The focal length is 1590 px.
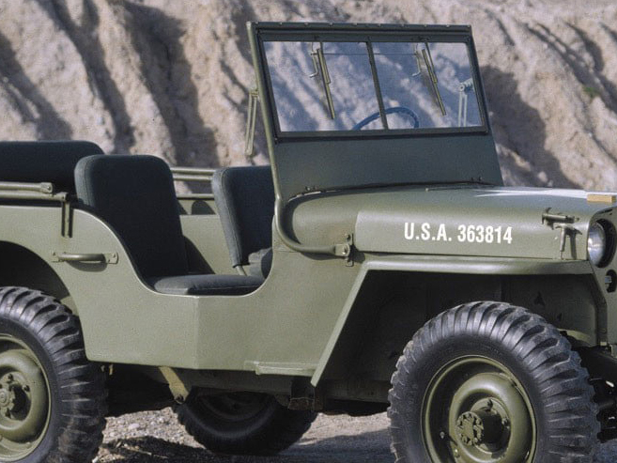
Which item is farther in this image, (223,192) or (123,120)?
(123,120)

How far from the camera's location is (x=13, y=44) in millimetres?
19496

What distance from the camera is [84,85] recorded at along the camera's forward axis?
19.2 metres

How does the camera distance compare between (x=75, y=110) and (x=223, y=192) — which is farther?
(x=75, y=110)

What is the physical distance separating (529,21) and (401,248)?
55.0ft

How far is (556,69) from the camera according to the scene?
71.3 feet

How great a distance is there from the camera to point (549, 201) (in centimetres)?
671

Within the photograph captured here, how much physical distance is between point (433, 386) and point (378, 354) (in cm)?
62

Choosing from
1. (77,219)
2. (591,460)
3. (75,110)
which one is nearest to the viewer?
(591,460)

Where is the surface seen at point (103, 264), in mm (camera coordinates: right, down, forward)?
(-981, 158, 7669)

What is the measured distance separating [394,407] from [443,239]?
740 millimetres

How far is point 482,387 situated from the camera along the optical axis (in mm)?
6549

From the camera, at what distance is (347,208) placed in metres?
7.00

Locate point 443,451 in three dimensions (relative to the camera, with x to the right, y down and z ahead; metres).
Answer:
(0.57, 0.93, 6.73)

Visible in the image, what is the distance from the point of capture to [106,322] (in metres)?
7.68

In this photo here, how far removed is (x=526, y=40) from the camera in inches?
871

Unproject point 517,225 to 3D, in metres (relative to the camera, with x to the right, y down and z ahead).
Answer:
(0.86, -0.02, 6.48)

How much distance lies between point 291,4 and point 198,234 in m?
12.7

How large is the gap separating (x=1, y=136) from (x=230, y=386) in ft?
36.8

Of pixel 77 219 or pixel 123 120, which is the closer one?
pixel 77 219

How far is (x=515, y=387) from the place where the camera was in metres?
6.47

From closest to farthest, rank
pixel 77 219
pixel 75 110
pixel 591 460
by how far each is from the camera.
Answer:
1. pixel 591 460
2. pixel 77 219
3. pixel 75 110

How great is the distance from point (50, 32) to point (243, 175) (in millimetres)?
11762
